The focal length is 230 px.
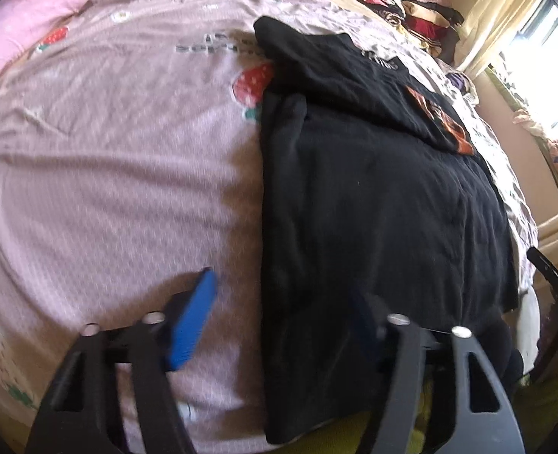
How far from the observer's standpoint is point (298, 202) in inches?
5.27

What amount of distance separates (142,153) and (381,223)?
0.169m

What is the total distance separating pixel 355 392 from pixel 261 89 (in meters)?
0.251

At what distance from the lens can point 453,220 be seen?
0.617 feet

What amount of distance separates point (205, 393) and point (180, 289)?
0.060 m

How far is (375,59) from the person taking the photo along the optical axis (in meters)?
0.288

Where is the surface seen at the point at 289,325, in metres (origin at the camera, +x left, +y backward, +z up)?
(-0.006, -0.116, -0.052)

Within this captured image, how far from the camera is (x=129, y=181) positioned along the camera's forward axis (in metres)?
0.117

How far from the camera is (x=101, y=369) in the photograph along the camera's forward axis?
1.88 inches

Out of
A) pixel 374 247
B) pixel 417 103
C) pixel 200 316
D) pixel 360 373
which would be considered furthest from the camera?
pixel 417 103

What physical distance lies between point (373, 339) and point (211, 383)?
0.284 feet

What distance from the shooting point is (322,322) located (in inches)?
4.79

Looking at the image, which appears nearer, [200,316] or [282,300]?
[200,316]

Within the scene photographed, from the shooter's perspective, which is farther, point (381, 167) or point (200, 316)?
point (381, 167)

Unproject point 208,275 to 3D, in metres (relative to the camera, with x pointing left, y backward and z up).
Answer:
(0.034, -0.107, -0.023)

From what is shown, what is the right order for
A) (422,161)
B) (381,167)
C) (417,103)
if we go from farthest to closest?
(417,103), (422,161), (381,167)

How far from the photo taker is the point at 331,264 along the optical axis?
133 mm

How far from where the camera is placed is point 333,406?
105mm

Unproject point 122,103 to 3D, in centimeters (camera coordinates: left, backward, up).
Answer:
(13.0, -14.1, 10.1)

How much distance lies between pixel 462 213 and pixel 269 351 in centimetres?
23.4

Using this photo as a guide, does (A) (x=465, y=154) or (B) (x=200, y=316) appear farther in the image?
(A) (x=465, y=154)

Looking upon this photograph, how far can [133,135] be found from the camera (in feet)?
0.433

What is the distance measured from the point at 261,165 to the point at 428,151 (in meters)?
0.212
